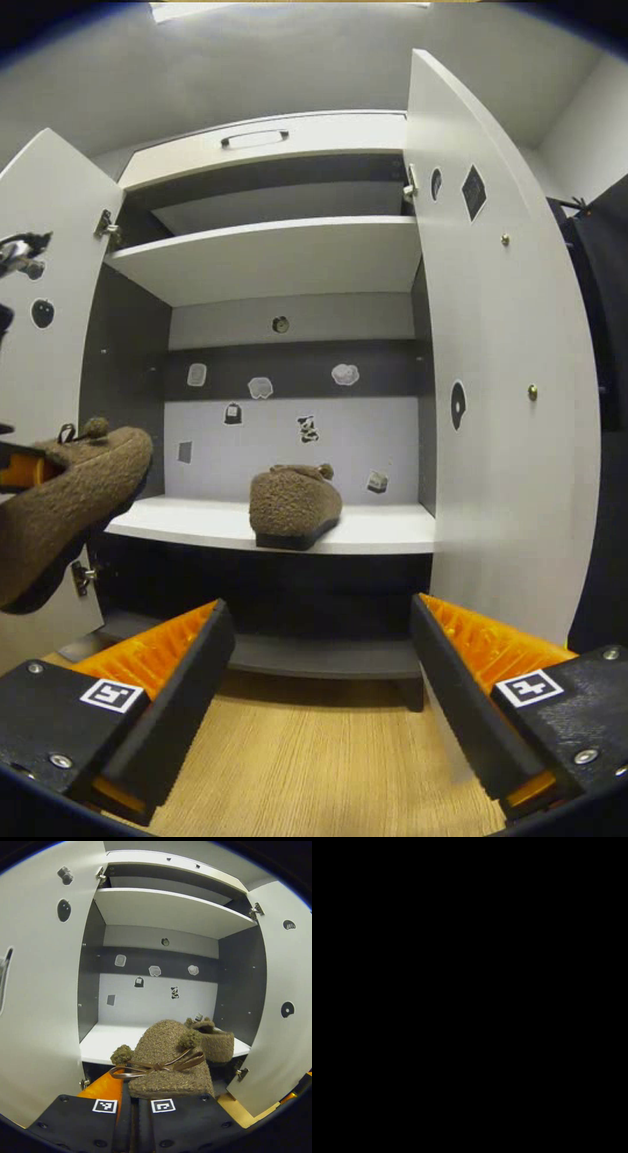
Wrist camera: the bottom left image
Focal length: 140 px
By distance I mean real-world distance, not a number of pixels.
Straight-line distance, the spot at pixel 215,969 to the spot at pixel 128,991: 0.367 m.
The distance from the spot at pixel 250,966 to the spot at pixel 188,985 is 0.260 m.
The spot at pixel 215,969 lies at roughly 0.532 m from the camera.
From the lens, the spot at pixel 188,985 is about 0.522 m away.
